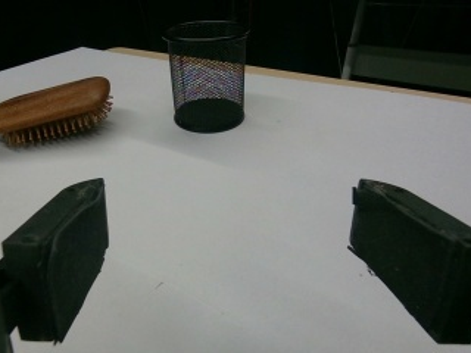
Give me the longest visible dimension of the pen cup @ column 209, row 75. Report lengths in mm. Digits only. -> 124
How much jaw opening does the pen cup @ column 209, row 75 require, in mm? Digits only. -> 74
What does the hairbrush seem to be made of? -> The hairbrush seems to be made of wood.
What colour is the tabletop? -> White or pale grey
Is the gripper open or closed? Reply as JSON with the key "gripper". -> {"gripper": "open"}
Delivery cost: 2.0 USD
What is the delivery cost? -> The delivery cost is 2.0 USD.
